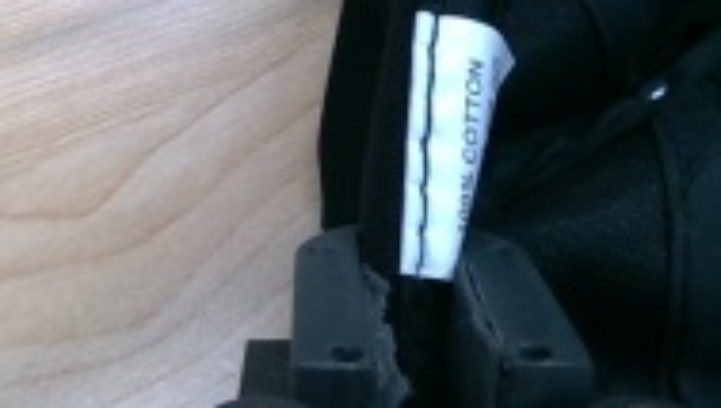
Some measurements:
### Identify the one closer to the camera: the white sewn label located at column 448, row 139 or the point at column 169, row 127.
white sewn label located at column 448, row 139

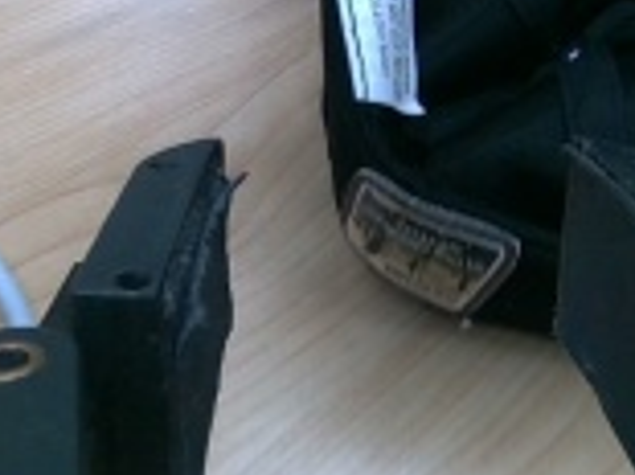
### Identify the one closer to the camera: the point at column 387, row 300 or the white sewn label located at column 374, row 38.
white sewn label located at column 374, row 38

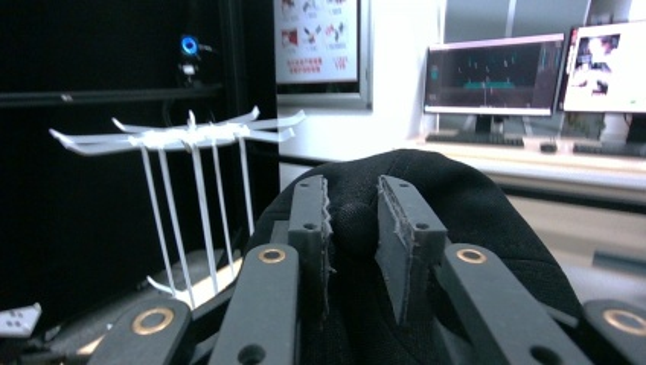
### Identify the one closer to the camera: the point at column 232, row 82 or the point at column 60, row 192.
point at column 60, row 192

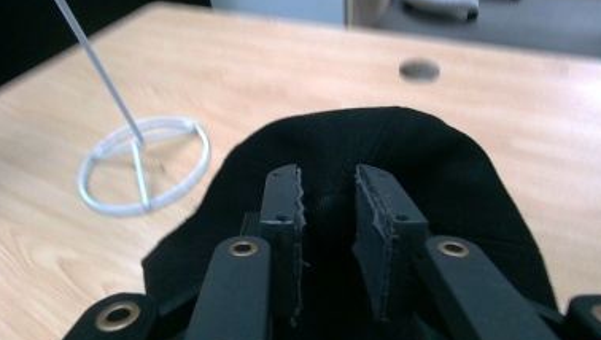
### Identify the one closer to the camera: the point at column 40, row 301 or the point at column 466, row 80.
point at column 40, row 301

